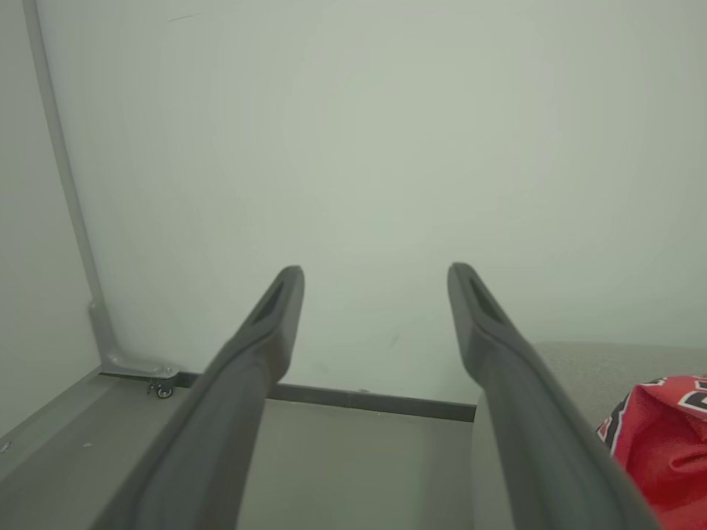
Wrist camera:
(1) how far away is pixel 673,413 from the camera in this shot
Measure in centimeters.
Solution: 23.6 centimeters
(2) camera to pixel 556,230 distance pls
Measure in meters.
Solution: 0.674 meters
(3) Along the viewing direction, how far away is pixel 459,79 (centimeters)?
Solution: 63.2 centimeters
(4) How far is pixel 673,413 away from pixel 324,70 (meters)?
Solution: 0.689 meters
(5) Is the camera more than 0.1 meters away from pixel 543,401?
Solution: no
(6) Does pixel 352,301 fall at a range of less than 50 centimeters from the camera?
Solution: no
